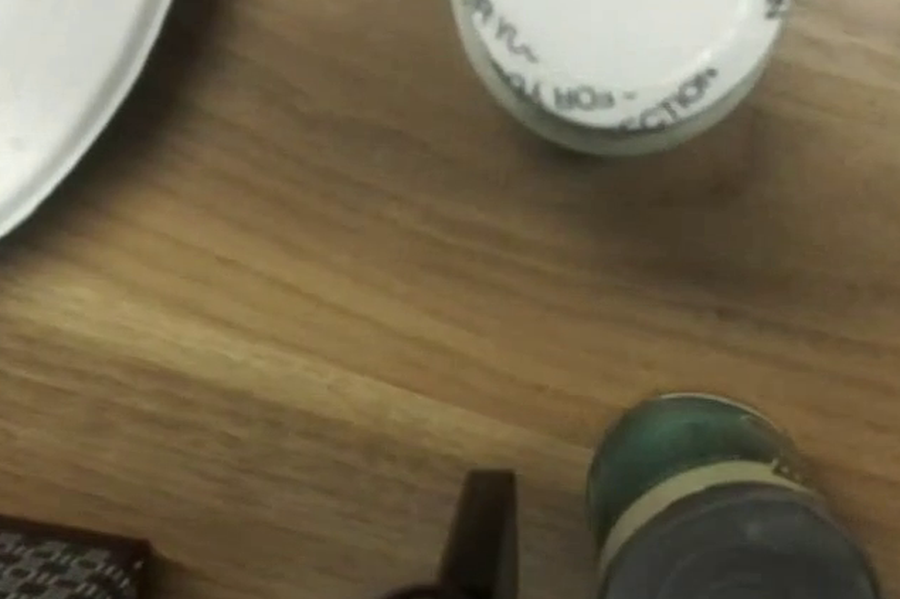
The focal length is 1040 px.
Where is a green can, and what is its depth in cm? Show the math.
Pixel: (739, 589)
Opposite edges: (599, 573), (865, 557)
Apparent size = sqrt((865 - 599)^2 + (573 - 557)^2) = 266 px
Real size: about 4.1 cm
Depth = focal length * real size / apparent size = 1040 * 4.1 / 266 = 16.0 cm
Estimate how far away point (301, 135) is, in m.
0.204
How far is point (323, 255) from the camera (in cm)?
20.9
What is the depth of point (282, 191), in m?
0.206
